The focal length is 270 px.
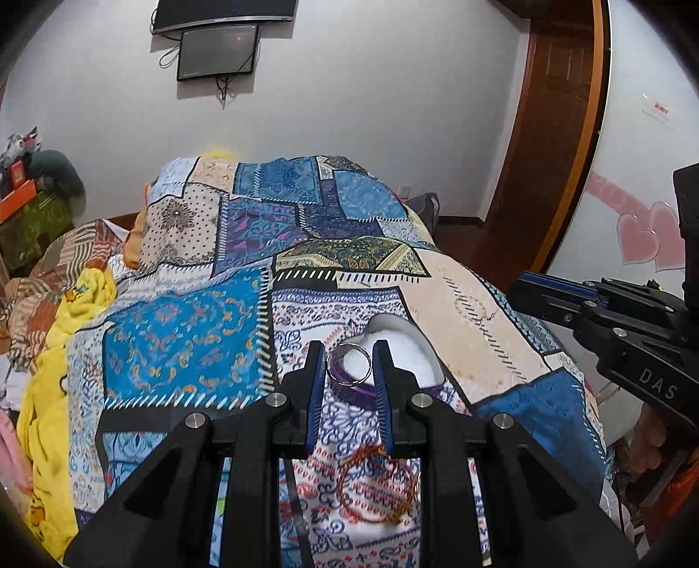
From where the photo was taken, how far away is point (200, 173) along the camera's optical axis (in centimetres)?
62.4

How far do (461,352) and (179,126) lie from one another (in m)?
1.55

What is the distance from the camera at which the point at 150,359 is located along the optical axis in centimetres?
21.5

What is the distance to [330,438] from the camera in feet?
0.64

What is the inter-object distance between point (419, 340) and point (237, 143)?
143.1cm

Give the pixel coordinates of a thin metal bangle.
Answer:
(348, 365)

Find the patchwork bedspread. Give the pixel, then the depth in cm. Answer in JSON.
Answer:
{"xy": [188, 332], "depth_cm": 25.2}

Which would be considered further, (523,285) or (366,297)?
(366,297)

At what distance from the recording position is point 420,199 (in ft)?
5.52

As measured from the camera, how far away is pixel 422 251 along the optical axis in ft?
1.53

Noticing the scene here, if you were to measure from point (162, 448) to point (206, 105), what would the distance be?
1527mm

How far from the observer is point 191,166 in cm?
63.2

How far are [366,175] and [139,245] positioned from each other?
72.1cm

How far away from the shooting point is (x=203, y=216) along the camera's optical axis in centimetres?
55.2

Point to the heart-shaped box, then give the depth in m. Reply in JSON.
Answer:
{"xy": [404, 358], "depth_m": 0.240}

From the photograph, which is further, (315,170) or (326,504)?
(315,170)

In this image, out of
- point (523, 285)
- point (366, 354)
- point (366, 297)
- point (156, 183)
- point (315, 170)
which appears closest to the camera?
point (523, 285)

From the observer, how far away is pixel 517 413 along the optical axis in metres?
0.20

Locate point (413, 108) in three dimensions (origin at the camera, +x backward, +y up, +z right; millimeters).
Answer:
(-1404, 1089, 396)

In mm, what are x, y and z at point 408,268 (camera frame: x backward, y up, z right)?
(-413, 21, 91)
